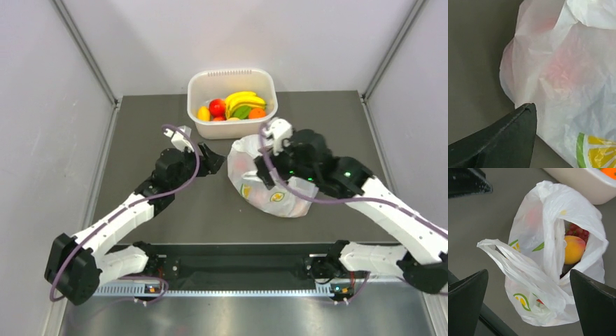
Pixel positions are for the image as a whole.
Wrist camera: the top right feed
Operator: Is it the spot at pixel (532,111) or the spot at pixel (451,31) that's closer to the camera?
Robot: spot at pixel (532,111)
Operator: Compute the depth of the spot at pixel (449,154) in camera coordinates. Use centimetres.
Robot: 9.3
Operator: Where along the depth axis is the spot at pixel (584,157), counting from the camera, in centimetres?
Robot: 30.0
